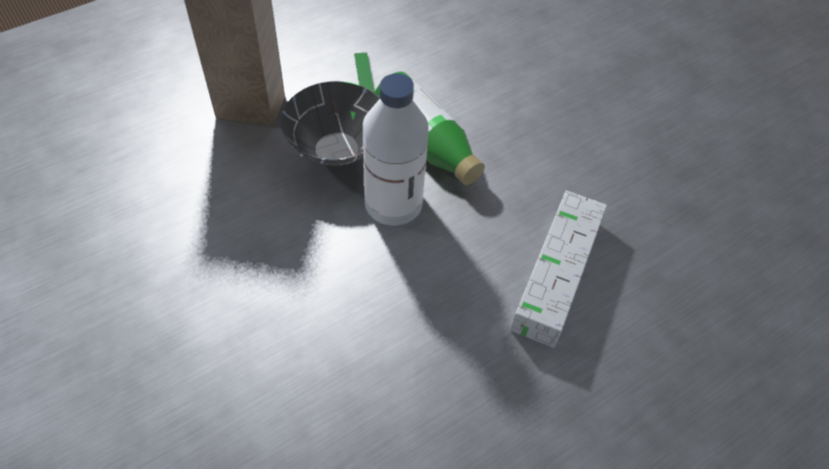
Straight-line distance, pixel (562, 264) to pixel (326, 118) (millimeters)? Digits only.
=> 308
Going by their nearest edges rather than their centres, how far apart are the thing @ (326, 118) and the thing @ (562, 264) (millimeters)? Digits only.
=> 193
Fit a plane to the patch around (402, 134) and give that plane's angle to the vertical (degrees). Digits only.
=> 28
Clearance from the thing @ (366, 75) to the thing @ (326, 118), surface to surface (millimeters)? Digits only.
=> 44
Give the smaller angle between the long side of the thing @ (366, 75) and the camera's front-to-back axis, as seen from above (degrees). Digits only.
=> 12
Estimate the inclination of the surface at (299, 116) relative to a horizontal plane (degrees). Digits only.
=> 56
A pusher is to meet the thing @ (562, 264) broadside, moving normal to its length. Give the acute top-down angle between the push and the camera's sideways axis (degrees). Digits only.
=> 20
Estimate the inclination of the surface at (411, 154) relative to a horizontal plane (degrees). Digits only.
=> 90
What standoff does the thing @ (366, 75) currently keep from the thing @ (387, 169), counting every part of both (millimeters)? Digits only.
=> 118
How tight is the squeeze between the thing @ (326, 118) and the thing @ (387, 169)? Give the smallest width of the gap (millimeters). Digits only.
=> 6
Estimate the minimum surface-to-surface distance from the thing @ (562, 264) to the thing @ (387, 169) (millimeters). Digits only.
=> 132
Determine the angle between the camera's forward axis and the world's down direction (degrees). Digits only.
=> 35
